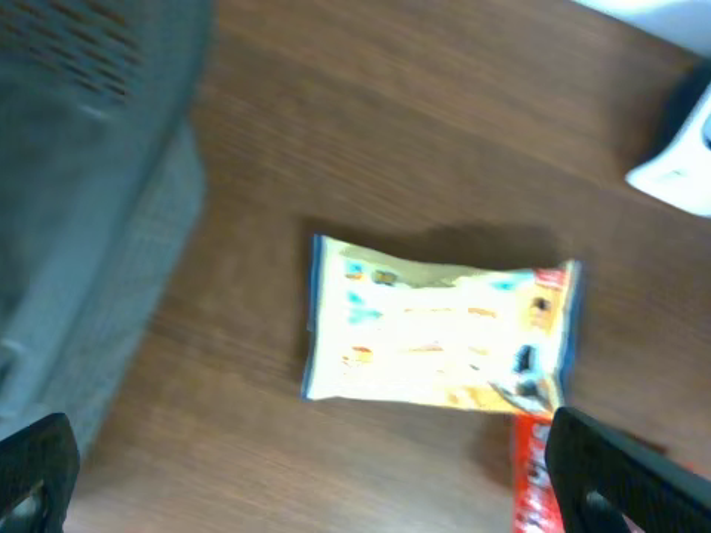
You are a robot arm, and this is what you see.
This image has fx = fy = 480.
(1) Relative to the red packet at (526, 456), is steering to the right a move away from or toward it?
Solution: Toward.
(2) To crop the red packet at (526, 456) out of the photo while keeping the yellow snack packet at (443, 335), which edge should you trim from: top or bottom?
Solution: Bottom.
